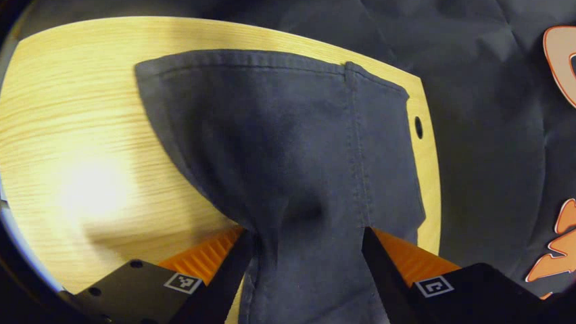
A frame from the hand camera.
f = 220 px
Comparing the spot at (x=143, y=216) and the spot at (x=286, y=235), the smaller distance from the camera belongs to the spot at (x=143, y=216).
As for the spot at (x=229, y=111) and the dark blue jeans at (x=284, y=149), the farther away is the dark blue jeans at (x=284, y=149).
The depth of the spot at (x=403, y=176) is 0.322 m.
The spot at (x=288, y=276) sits 0.174 m from the camera.
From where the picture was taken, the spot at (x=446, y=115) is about 0.464 m away.
